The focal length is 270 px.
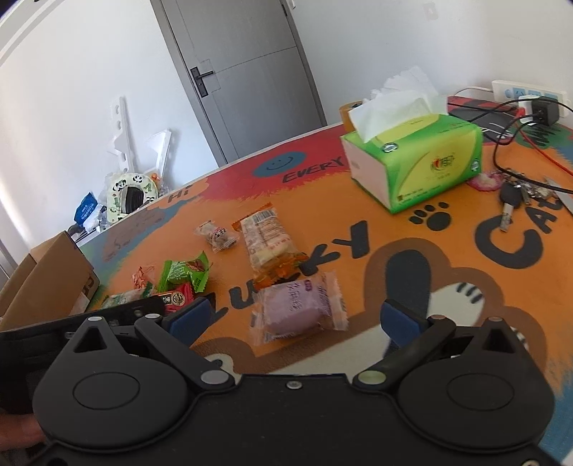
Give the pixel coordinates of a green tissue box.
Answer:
[419,161]

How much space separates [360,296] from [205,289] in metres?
0.145

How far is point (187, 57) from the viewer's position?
1.415 meters

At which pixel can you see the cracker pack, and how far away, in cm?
(269, 240), 23.3 cm

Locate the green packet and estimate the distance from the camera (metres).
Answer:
(186, 272), 0.232 metres

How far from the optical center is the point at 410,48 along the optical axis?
65.9 cm

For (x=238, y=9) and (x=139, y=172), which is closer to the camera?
(x=238, y=9)

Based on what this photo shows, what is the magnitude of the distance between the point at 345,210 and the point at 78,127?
2160 millimetres

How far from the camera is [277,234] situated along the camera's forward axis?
23.5 centimetres

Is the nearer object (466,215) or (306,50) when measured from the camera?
(466,215)

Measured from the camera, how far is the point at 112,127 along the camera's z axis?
1.479 meters

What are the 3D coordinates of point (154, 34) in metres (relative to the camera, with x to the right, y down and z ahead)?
(-0.958, -1.387, 1.243)

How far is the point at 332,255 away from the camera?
22.7cm

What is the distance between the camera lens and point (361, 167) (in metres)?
0.264

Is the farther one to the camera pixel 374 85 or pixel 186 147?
pixel 186 147

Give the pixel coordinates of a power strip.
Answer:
(526, 93)

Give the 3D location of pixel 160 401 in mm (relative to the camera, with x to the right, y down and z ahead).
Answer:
(-28, 35, 44)

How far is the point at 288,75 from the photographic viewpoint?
1660 mm

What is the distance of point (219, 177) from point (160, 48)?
5.332 ft

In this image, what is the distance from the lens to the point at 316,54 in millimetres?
1404

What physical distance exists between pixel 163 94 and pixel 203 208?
1634 mm

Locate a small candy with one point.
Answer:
(218, 235)

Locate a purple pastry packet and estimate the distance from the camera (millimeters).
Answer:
(297, 308), 164 millimeters
